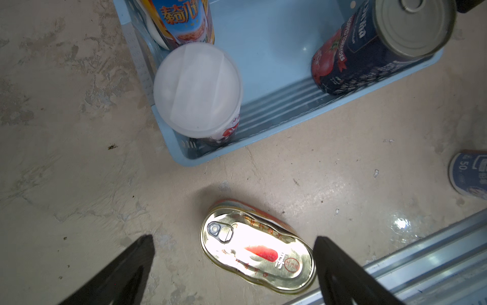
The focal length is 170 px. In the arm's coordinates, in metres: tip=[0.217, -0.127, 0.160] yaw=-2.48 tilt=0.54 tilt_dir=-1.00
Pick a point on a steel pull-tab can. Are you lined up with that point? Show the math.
Steel pull-tab can: pixel (252, 245)
Going straight down, the gripper lands at: (231, 193)
Gap right in the image: about 0.025 m
Gap up in the image: about -0.050 m
Image right, in the arm's axes = (cos(yaw), sin(yaw)) = (cos(-2.48), sin(-2.48)) = (-0.789, -0.614)
Image up, in the arm's axes = (-sin(yaw), cos(yaw)) = (0.614, -0.789)
Move = gap right * image right + gap up * image up = 0.025 * (-0.789, -0.614) + (-0.050) * (0.614, -0.789) = (-0.050, 0.024) m
New position = tip + move = (0.217, -0.127) + (-0.050, 0.024) = (0.167, -0.103) m
Distance to move = sqrt((-0.050)^2 + 0.024^2) = 0.055 m
Lined up (within 0.02 m)? 0.055 >= 0.02, so no
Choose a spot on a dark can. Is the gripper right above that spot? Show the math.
Dark can: pixel (393, 33)
Going straight down, the gripper lands at: (231, 193)
Gap right in the image: about 0.133 m
Gap up in the image: about 0.140 m
Image right, in the arm's axes = (cos(yaw), sin(yaw)) = (cos(-2.48), sin(-2.48)) = (-0.789, -0.614)
Image up, in the arm's axes = (-sin(yaw), cos(yaw)) = (0.614, -0.789)
Move = gap right * image right + gap up * image up = 0.133 * (-0.789, -0.614) + 0.140 * (0.614, -0.789) = (-0.019, -0.192) m
New position = tip + move = (0.217, -0.127) + (-0.019, -0.192) = (0.198, -0.319) m
Distance to move = sqrt((-0.019)^2 + (-0.192)^2) = 0.193 m
Lined up (within 0.02 m)? 0.193 >= 0.02, so no
